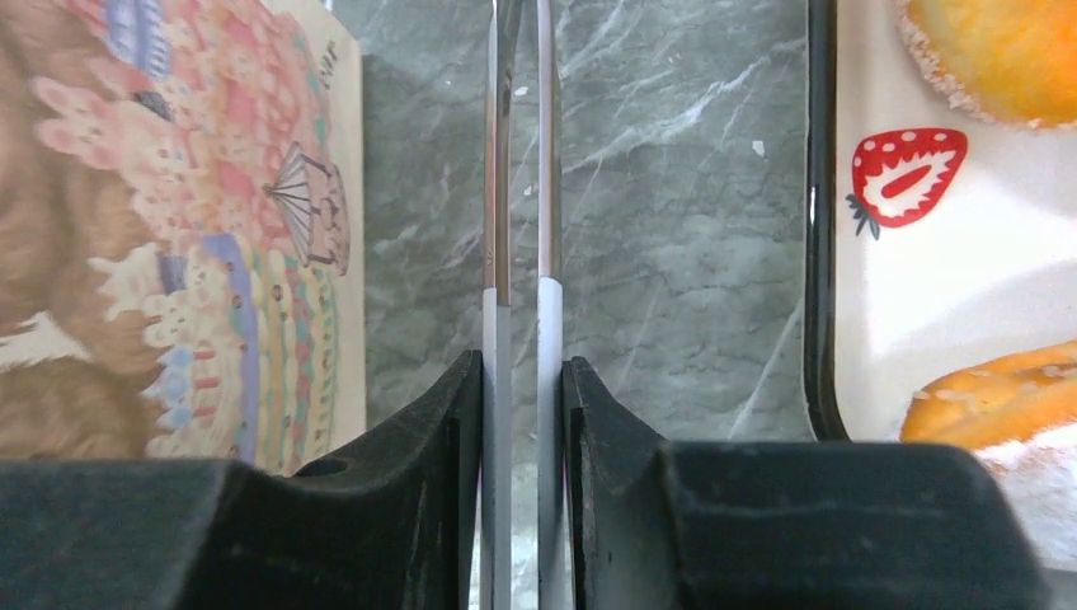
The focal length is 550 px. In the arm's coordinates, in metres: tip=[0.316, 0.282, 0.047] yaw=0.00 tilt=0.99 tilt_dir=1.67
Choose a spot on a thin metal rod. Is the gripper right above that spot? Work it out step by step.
Thin metal rod: pixel (495, 361)
Going straight down, the gripper lands at: (550, 369)
Gap right in the picture ≈ -0.004 m
Gap up in the picture ≈ 0.003 m
Picture right, in the arm's axes = (cos(yaw), sin(yaw)) = (cos(0.00), sin(0.00)) = (1.000, 0.000)
Picture up, in the arm's axes = (-sin(yaw), cos(yaw)) = (0.000, 1.000)
Move = gap right × picture right + gap up × picture up = -0.004 × (1.000, 0.000) + 0.003 × (0.000, 1.000) = (-0.004, 0.003) m
Goal = tip + move = (0.316, 0.282) + (-0.004, 0.003) = (0.312, 0.285) m
Distance to move = √((-0.004)² + 0.003²) = 0.005 m
Lined up (within 0.02 m)? 0.005 < 0.02, so yes
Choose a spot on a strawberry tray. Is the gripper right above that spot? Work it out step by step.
Strawberry tray: pixel (940, 286)
Going straight down, the gripper lands at: (550, 369)
Gap right in the picture ≈ 0.123 m
Gap up in the picture ≈ 0.025 m
Picture right, in the arm's axes = (cos(yaw), sin(yaw)) = (cos(0.00), sin(0.00)) = (1.000, 0.000)
Picture up, in the arm's axes = (-sin(yaw), cos(yaw)) = (0.000, 1.000)
Move = gap right × picture right + gap up × picture up = 0.123 × (1.000, 0.000) + 0.025 × (0.000, 1.000) = (0.123, 0.025) m
Goal = tip + move = (0.316, 0.282) + (0.123, 0.025) = (0.439, 0.307) m
Distance to move = √(0.123² + 0.025²) = 0.126 m
Lined up (within 0.02 m)? 0.126 ≥ 0.02, so no
